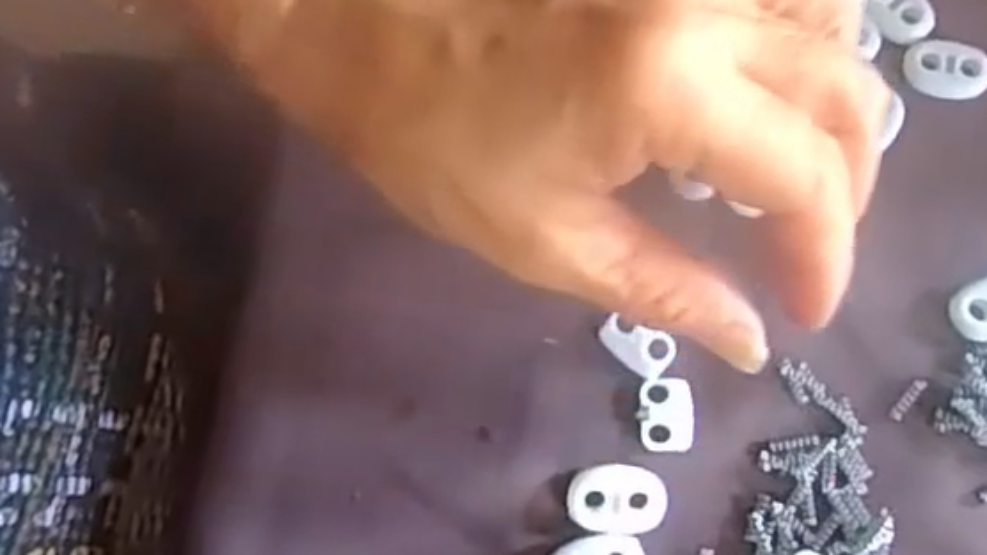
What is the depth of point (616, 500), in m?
0.253
